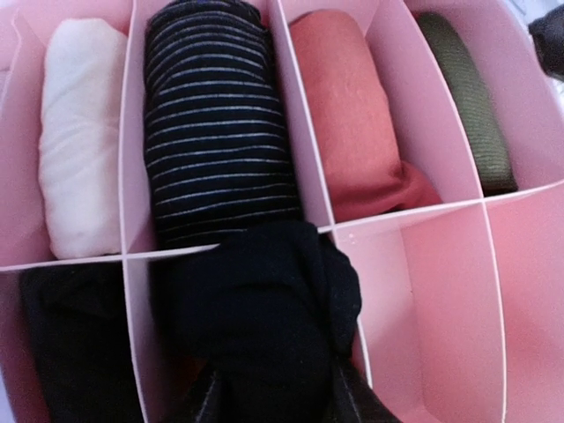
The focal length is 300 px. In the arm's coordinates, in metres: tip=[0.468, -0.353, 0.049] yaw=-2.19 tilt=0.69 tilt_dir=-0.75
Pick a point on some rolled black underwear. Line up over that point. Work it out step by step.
Rolled black underwear: at (264, 308)
Where the gripper would land: (280, 359)
Gap right in the picture ≈ -0.006 m
Gap up in the picture ≈ 0.020 m
Picture right, in the arm's axes = (cos(yaw), sin(yaw)) = (cos(-2.19), sin(-2.19)) = (-0.580, -0.814)
Picture up, in the arm's axes = (-sin(yaw), cos(yaw)) = (0.814, -0.580)
Move = gap right × picture right + gap up × picture up = -0.006 × (-0.580, -0.814) + 0.020 × (0.814, -0.580) = (0.020, -0.007) m
New position = tip + move = (0.468, -0.353) + (0.020, -0.007) = (0.488, -0.360) m
Distance to move = √(0.020² + (-0.007)²) = 0.021 m
Lined up before moving (within 0.02 m)? 0.021 ≥ 0.02, so no
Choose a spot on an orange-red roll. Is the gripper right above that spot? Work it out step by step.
Orange-red roll: at (352, 115)
Where the gripper would land: (280, 359)
Gap right in the picture ≈ 0.029 m
Gap up in the picture ≈ 0.089 m
Picture right, in the arm's axes = (cos(yaw), sin(yaw)) = (cos(-2.19), sin(-2.19)) = (-0.580, -0.814)
Picture up, in the arm's axes = (-sin(yaw), cos(yaw)) = (0.814, -0.580)
Move = gap right × picture right + gap up × picture up = 0.029 × (-0.580, -0.814) + 0.089 × (0.814, -0.580) = (0.056, -0.075) m
New position = tip + move = (0.468, -0.353) + (0.056, -0.075) = (0.524, -0.428) m
Distance to move = √(0.056² + (-0.075)²) = 0.094 m
Lined up (within 0.02 m)? 0.094 ≥ 0.02, so no
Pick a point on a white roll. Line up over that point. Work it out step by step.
White roll: at (79, 133)
Where the gripper would land: (280, 359)
Gap right in the picture ≈ -0.073 m
Gap up in the picture ≈ 0.075 m
Picture right, in the arm's axes = (cos(yaw), sin(yaw)) = (cos(-2.19), sin(-2.19)) = (-0.580, -0.814)
Picture up, in the arm's axes = (-sin(yaw), cos(yaw)) = (0.814, -0.580)
Move = gap right × picture right + gap up × picture up = -0.073 × (-0.580, -0.814) + 0.075 × (0.814, -0.580) = (0.103, 0.016) m
New position = tip + move = (0.468, -0.353) + (0.103, 0.016) = (0.571, -0.337) m
Distance to move = √(0.103² + 0.016²) = 0.104 m
Lined up before moving (within 0.02 m)? 0.104 ≥ 0.02, so no
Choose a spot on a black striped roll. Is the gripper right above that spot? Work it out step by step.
Black striped roll: at (220, 123)
Where the gripper would land: (280, 359)
Gap right in the picture ≈ -0.021 m
Gap up in the picture ≈ 0.078 m
Picture right, in the arm's axes = (cos(yaw), sin(yaw)) = (cos(-2.19), sin(-2.19)) = (-0.580, -0.814)
Picture up, in the arm's axes = (-sin(yaw), cos(yaw)) = (0.814, -0.580)
Move = gap right × picture right + gap up × picture up = -0.021 × (-0.580, -0.814) + 0.078 × (0.814, -0.580) = (0.076, -0.028) m
New position = tip + move = (0.468, -0.353) + (0.076, -0.028) = (0.544, -0.381) m
Distance to move = √(0.076² + (-0.028)²) = 0.081 m
Lined up (within 0.02 m)? 0.081 ≥ 0.02, so no
